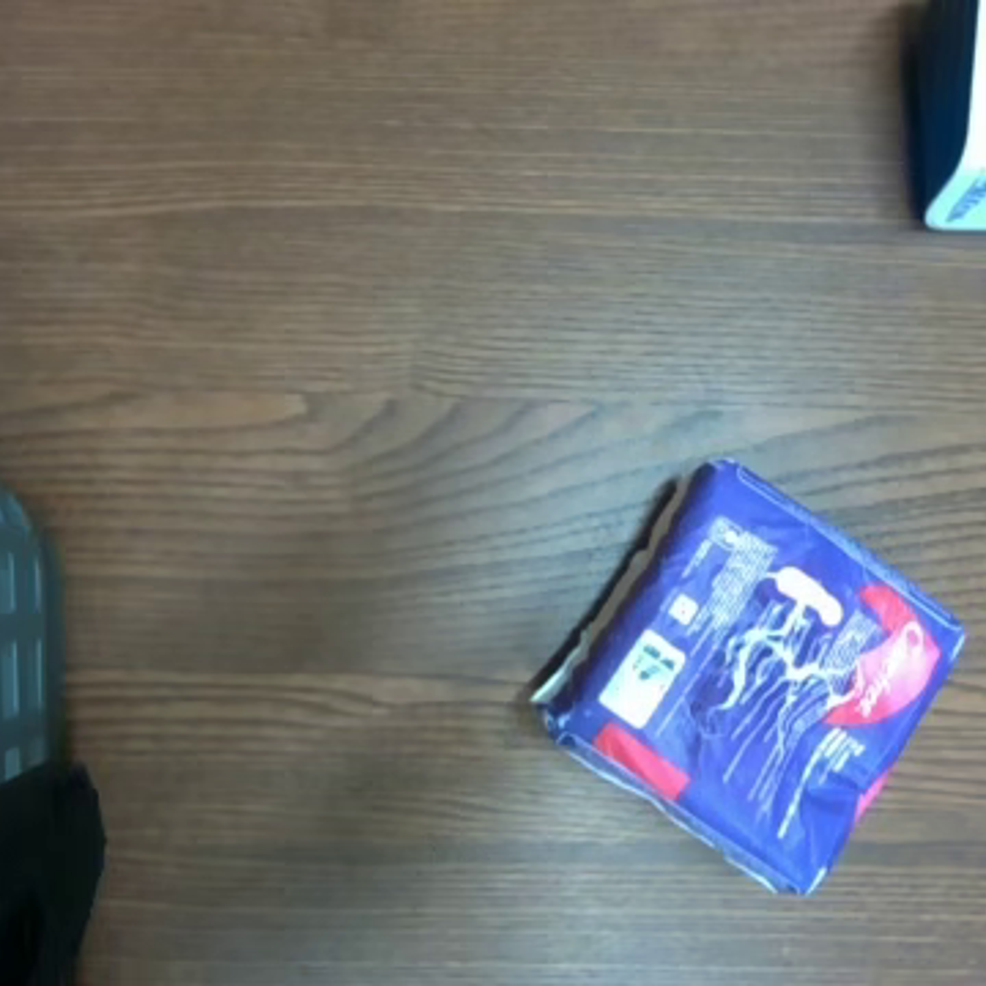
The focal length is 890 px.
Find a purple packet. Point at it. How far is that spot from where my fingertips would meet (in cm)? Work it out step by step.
Where the fingertips would meet: pixel (544, 811), depth ~ 9.5 cm
Purple packet: pixel (740, 694), depth ~ 33.6 cm
Forward = object depth - fingertip depth = 33.6 - 9.5 = 24.1 cm
Right of the fingertips ~ 7.2 cm
Down from the fingertips ~ 4.1 cm
Total distance = sqrt(forward**2 + right**2 + down**2) = sqrt(24.1**2 + 7.2**2 + 4.1**2) = 25.5 cm
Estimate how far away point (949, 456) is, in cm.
41.7
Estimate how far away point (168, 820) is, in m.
0.378
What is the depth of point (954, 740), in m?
0.402
